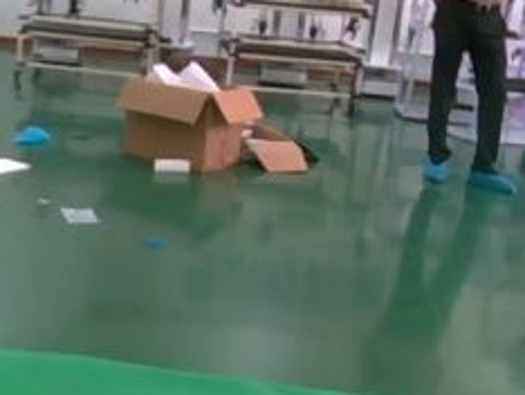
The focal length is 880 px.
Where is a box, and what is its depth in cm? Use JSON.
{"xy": [171, 124], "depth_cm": 427.8}
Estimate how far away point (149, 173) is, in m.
4.32
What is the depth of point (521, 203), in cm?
435.2
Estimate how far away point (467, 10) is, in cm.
396.0
